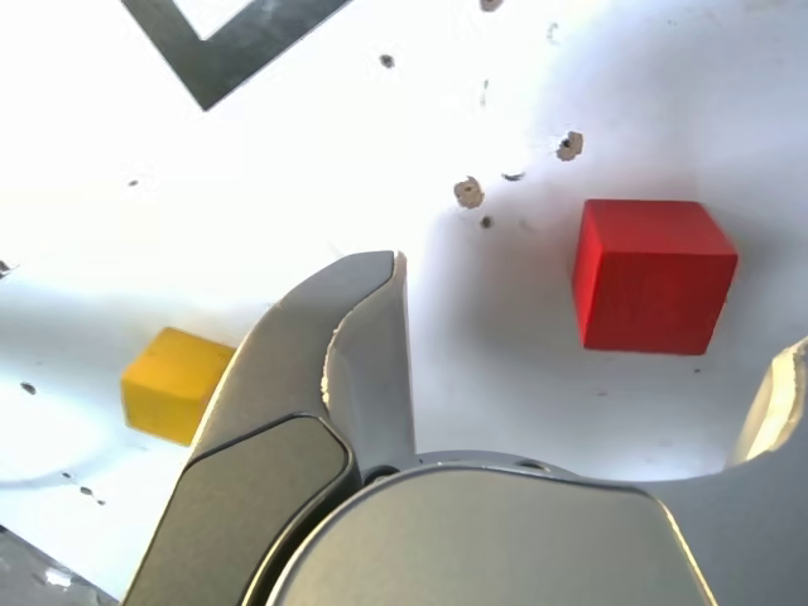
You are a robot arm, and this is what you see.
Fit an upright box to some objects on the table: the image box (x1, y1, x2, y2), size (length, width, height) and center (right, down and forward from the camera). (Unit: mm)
1. red cube: [573, 199, 737, 355], [40, 38, 43], [81, -12, 171] mm

